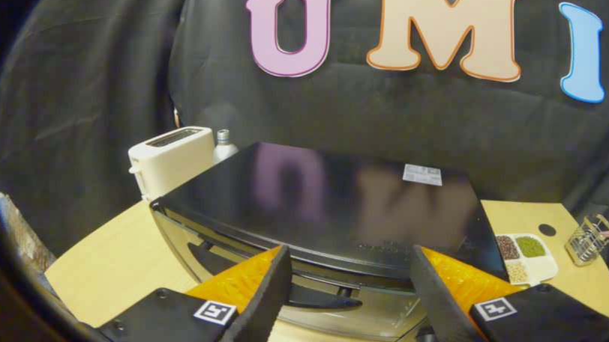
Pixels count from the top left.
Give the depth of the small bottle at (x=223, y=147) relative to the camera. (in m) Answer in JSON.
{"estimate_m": 0.46}
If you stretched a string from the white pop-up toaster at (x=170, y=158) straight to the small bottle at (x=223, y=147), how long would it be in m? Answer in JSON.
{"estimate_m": 0.13}
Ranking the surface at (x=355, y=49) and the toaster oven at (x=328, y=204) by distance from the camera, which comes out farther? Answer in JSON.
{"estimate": "surface at (x=355, y=49)"}
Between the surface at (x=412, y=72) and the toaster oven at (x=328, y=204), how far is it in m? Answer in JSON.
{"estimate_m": 0.43}
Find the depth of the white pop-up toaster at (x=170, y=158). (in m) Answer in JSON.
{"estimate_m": 0.47}
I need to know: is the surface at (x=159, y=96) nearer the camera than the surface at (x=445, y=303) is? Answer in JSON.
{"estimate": false}
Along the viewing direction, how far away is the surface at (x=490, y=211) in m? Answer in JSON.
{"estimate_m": 0.44}
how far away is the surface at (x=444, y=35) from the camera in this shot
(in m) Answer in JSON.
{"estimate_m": 0.38}
